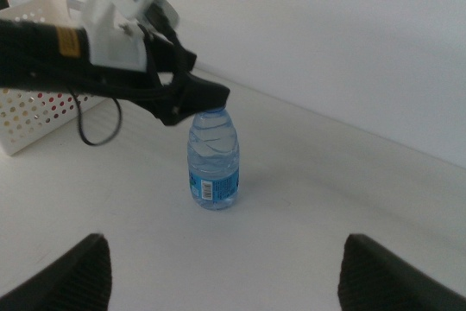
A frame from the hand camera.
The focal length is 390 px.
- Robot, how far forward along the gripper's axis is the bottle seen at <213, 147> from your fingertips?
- Still 13 in.
